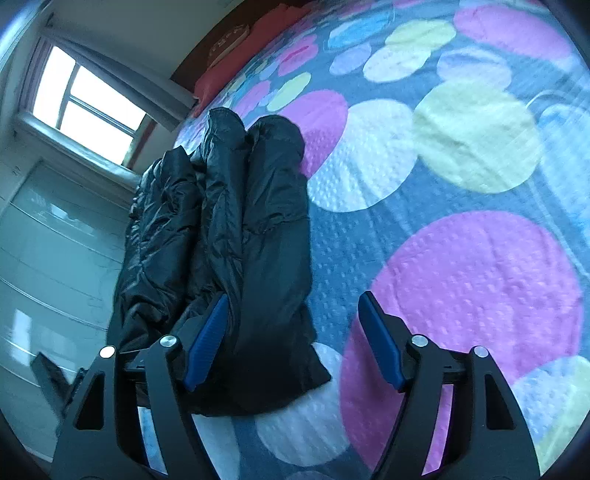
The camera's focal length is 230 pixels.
- Figure out whether point x=151, y=318 or point x=133, y=143 is nearer the camera.
- point x=151, y=318
- Figure out whether point x=251, y=419 or point x=329, y=375 is nearer the camera.
- point x=329, y=375
- Figure out whether point x=329, y=285 or point x=242, y=290 is nearer the camera.
- point x=242, y=290
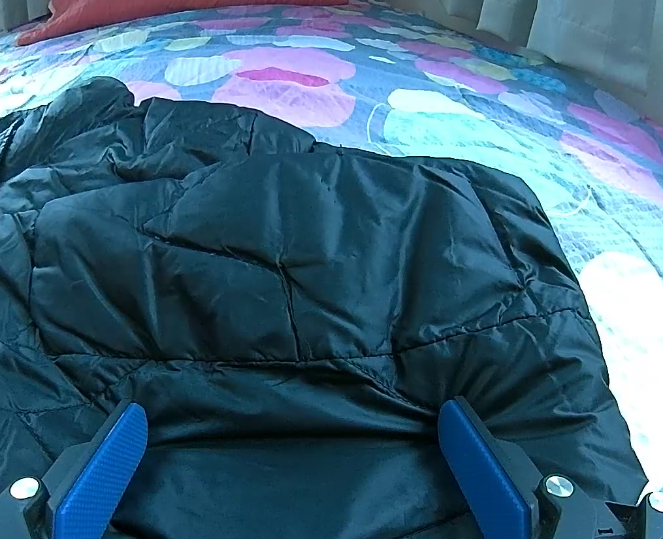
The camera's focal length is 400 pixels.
- Figure out whether point x=625, y=377 or point x=233, y=421 is nearer the camera.
- point x=233, y=421
- Figure out whether point x=487, y=87 or point x=533, y=61 is nearer the camera.
- point x=487, y=87
- Figure out whether point x=192, y=473 or point x=503, y=240 is nearer the camera.
- point x=192, y=473
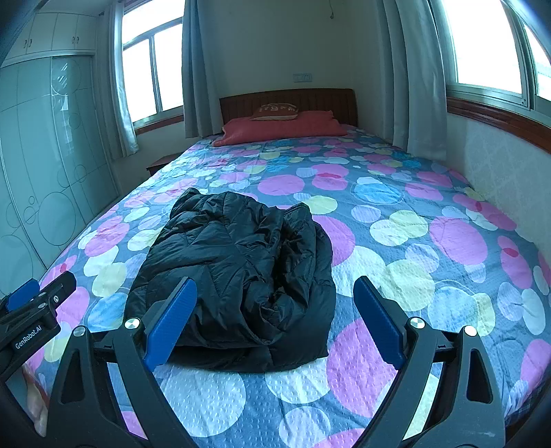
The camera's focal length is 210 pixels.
- Figure out whether point x=183, y=92 or point x=144, y=368 is nearer the camera.
- point x=144, y=368
- Figure out whether point x=333, y=218 or point x=178, y=167 is nearer the camera.
- point x=333, y=218
- Figure out whether point x=436, y=200 or point x=346, y=85 is nearer the camera.
- point x=436, y=200
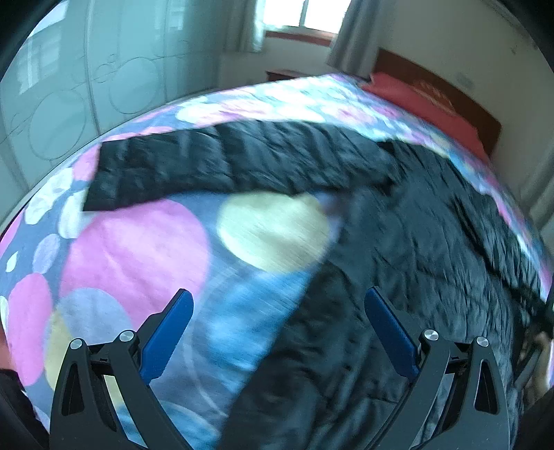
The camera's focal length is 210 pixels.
- Figure out whether point x=233, y=399 or point x=243, y=182 is nearer the camera.
- point x=233, y=399
- Figure out whether point x=134, y=280 or point x=334, y=75 is nearer the camera.
- point x=134, y=280
- Figure out whether point x=346, y=399 or point x=319, y=85 is nearer the camera.
- point x=346, y=399
